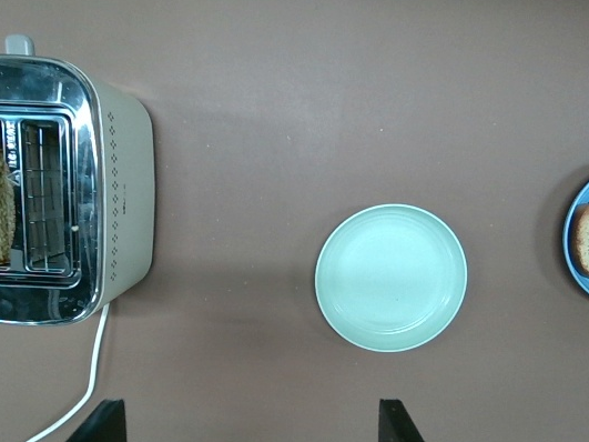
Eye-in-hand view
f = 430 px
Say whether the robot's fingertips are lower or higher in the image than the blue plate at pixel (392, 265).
lower

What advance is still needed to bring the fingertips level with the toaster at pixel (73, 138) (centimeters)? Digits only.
23.2

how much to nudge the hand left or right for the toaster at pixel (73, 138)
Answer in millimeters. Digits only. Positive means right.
-176

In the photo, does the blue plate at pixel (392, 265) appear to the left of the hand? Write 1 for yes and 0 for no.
0

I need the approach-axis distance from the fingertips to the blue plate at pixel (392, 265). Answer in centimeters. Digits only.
41.4

